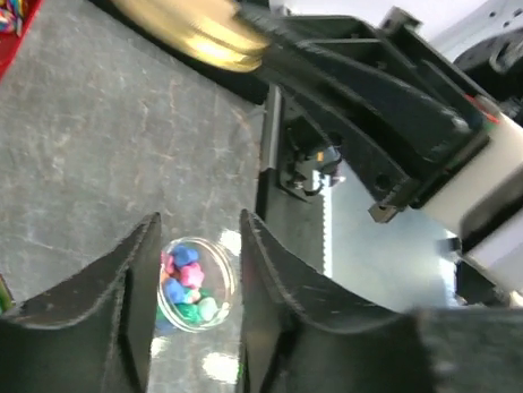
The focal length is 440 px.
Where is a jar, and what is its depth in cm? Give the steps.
Pixel: (195, 315)
Edges: (195, 332), (199, 238)
Apparent span = √((199 - 195)² + (332 - 238)²) = 94 px
Real span ≈ 8.5 cm
Distance from the camera = focal length × real span / apparent span = 440 × 8.5 / 94 = 39.8 cm
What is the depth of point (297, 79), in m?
0.222
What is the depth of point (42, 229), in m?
0.384
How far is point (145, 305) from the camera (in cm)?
10.6
